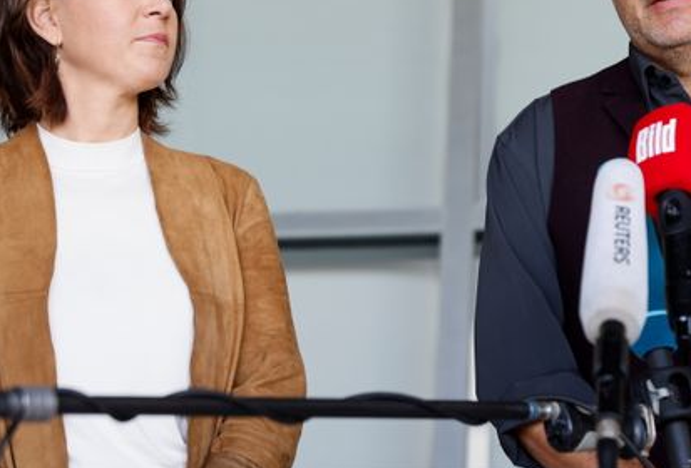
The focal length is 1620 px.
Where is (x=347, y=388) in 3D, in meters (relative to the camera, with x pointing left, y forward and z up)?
(0.00, 3.43, -0.33)

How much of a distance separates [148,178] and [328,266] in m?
1.51

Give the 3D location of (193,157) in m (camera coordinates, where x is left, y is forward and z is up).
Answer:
(0.20, 2.15, 0.10)

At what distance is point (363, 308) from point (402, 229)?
0.19 metres

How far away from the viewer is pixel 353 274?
3.58 meters

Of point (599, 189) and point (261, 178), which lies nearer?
point (599, 189)

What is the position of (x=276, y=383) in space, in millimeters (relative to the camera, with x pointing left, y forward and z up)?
(84, 1991, -183)

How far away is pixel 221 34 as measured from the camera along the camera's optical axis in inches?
157

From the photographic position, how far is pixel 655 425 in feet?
4.86

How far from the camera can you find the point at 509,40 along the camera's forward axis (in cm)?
388

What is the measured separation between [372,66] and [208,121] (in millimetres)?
411

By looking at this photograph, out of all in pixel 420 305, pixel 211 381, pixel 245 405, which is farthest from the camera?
pixel 420 305

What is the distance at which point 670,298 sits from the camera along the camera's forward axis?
4.92 ft

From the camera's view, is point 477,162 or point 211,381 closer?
point 211,381

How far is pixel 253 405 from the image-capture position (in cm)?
134

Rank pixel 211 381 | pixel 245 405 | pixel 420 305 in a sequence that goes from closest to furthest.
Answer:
pixel 245 405 < pixel 211 381 < pixel 420 305

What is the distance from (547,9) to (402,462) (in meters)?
1.24

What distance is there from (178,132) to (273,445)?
195 cm

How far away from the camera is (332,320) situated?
351 centimetres

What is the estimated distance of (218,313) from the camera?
1994 mm

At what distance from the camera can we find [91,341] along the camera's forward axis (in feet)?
6.32

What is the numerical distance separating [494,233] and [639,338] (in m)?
0.47

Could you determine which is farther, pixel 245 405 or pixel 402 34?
pixel 402 34
